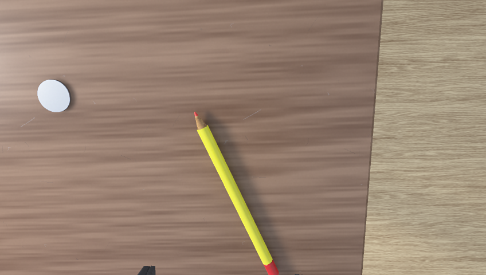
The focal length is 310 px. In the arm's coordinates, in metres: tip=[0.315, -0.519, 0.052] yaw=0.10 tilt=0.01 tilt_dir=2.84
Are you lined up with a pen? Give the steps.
Pen: at (235, 195)
Spot straight below the gripper: (234, 205)
Offset right in the image ≈ 0.001 m
Offset up in the image ≈ 0.009 m
Image right, in the arm's axes = (cos(yaw), sin(yaw)) = (cos(0.10), sin(0.10)) = (0.995, 0.100)
Image up, in the arm's axes = (-sin(yaw), cos(yaw)) = (-0.100, 0.995)
Move = offset right · image right + offset up · image up = 0.001 · (0.995, 0.100) + 0.009 · (-0.100, 0.995) = (0.000, 0.009) m
Goal = tip + move = (0.315, -0.519) + (0.000, 0.009) = (0.315, -0.510) m
Distance to move = √(0.000² + 0.009²) = 0.009 m
Lined up (within 0.02 m)? 0.009 < 0.02, so yes
